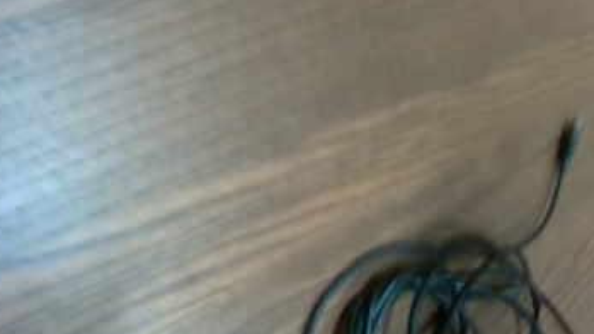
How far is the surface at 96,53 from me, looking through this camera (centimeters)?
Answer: 25.0 cm
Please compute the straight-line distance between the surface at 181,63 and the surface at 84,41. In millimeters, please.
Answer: 42 mm
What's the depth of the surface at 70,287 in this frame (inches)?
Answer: 9.3 in
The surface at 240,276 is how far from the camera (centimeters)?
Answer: 27.5 cm
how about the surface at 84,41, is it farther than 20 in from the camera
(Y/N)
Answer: N
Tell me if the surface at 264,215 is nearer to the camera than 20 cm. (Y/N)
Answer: N
